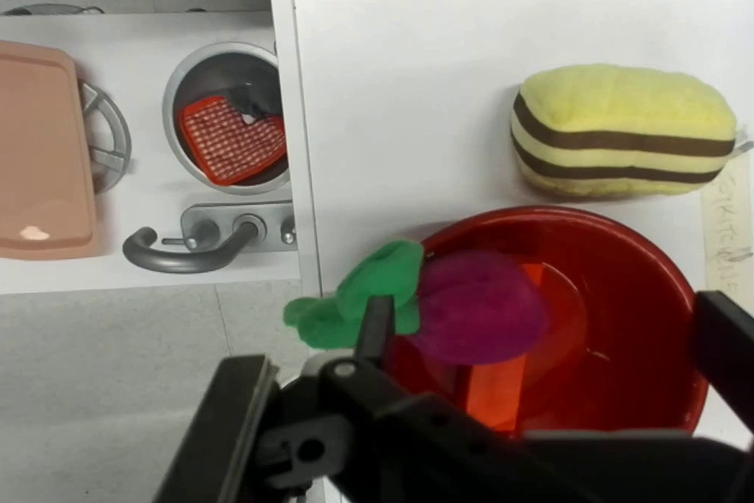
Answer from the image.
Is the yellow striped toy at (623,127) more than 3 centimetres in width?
Yes
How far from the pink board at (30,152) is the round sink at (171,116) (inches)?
That's roughly 5.8 inches.
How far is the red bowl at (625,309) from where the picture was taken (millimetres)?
Around 251 millimetres.
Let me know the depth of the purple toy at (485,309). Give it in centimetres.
I'd say 20.5 centimetres.
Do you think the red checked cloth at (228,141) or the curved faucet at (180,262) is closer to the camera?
The curved faucet is nearer.
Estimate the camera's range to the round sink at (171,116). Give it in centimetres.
I'd say 58.9 centimetres.
